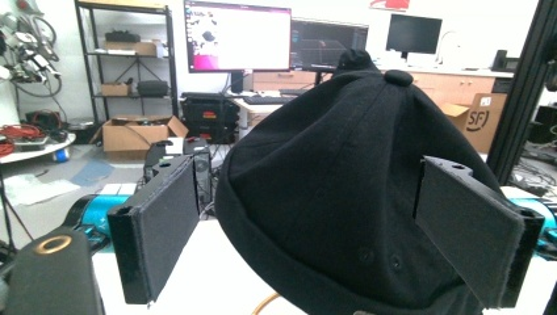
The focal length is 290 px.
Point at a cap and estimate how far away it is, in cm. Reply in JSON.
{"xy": [348, 177], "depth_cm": 13.9}
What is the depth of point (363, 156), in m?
0.14
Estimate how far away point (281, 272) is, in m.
0.15
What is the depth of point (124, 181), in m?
2.02
